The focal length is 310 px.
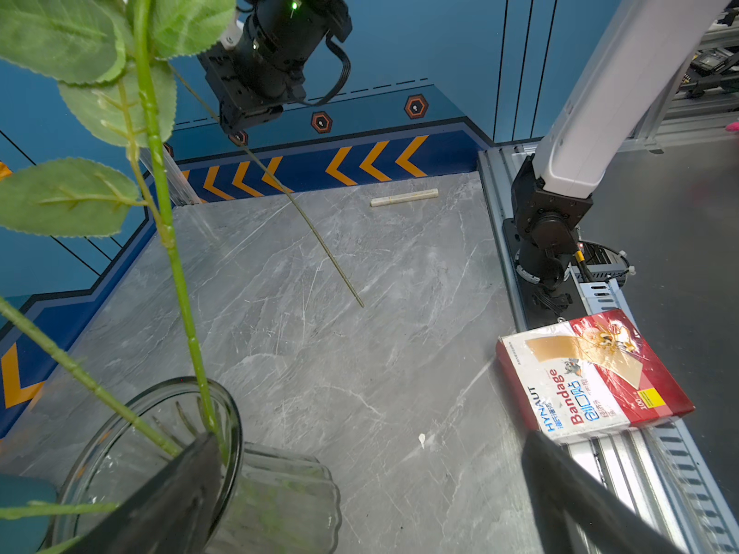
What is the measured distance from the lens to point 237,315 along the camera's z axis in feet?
1.66

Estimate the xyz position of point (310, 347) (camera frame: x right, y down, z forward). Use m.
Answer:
(-0.084, 0.093, 0.442)

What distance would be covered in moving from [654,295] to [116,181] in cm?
54.2

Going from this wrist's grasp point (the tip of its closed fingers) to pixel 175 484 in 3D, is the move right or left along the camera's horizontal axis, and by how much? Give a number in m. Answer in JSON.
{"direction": "left", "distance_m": 0.045}

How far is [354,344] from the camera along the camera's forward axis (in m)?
0.43

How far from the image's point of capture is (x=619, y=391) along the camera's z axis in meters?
0.29

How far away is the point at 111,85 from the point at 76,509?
0.631 feet

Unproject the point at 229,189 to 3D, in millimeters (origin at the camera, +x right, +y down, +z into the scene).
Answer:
(-356, -210, 792)

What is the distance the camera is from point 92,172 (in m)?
0.13

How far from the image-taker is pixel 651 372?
0.971 ft

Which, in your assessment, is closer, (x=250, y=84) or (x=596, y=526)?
(x=596, y=526)

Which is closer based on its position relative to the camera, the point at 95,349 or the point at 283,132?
the point at 95,349

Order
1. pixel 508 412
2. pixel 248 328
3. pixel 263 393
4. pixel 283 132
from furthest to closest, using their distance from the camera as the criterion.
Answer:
pixel 283 132, pixel 248 328, pixel 263 393, pixel 508 412

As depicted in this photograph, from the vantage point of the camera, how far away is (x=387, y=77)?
22.44 inches

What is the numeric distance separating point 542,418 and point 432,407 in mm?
114

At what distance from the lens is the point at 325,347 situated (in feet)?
1.44

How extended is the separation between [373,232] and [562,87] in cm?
42.3

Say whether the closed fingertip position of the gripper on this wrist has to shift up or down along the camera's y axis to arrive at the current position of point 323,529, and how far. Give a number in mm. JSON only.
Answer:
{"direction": "down", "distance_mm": 181}

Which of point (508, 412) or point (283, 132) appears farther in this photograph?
point (283, 132)

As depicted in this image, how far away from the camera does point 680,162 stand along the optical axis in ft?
1.73

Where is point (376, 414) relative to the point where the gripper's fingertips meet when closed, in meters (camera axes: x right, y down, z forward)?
(0.008, 0.103, 0.275)

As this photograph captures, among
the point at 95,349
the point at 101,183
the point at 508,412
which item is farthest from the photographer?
the point at 95,349

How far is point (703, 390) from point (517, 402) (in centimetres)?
18.5

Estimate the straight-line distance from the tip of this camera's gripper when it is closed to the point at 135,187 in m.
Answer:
0.14

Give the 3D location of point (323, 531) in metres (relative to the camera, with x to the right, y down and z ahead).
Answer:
(-0.045, 0.231, 0.306)

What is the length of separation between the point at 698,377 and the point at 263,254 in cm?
62.4

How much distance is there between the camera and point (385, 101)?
60.1cm
